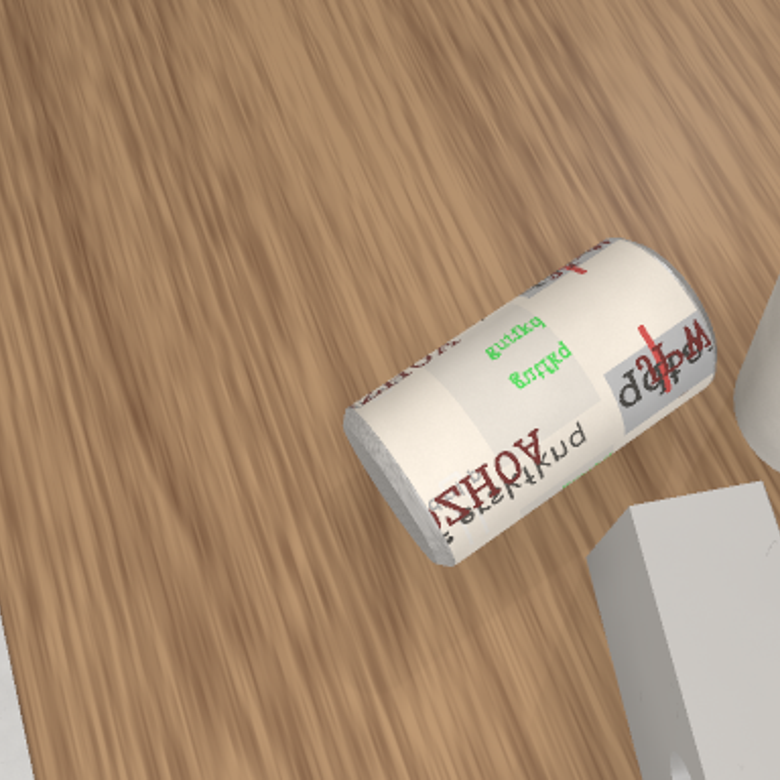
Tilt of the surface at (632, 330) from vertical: 75 degrees
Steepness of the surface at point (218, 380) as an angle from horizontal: 0 degrees
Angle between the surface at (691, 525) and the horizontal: 0 degrees
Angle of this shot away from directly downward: 21 degrees
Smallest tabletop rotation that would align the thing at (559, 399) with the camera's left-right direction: 34 degrees
